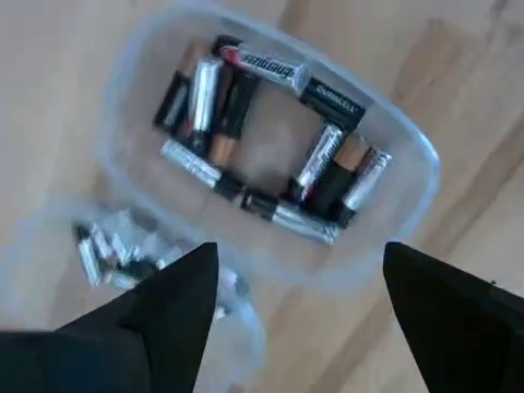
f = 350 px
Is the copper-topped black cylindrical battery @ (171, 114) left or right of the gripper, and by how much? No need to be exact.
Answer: 7 cm left
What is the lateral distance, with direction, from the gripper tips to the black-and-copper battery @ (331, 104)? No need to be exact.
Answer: 2 cm right
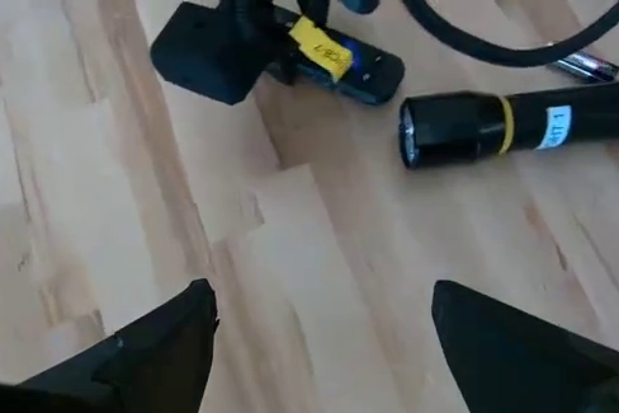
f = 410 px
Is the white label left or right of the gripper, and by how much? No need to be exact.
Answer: 15 cm right
